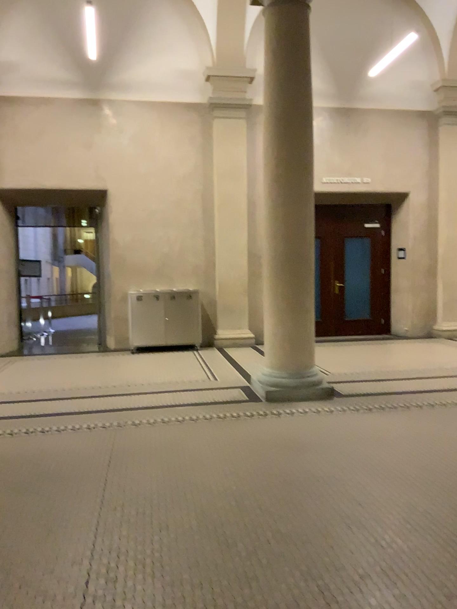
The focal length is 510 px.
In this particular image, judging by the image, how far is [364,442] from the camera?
383 centimetres

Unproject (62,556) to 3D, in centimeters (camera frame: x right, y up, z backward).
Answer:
(-76, -119, -233)

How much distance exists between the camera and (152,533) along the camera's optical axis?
253 centimetres

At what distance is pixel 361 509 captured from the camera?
9.04 ft

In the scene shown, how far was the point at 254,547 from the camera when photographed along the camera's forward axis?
2395 mm

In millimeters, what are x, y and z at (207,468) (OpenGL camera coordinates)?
(-135, -1127, -3346)

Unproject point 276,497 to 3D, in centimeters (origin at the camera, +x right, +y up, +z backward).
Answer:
(28, -114, -291)

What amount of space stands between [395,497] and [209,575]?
1.27 m

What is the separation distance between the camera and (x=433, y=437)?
12.9 feet

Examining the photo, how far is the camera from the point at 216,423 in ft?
14.4

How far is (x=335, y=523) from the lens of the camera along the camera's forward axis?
8.53 feet

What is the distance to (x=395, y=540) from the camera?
2.45 m

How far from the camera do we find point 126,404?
498cm

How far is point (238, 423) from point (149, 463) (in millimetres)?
1112

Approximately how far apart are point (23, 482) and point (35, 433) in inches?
42.1
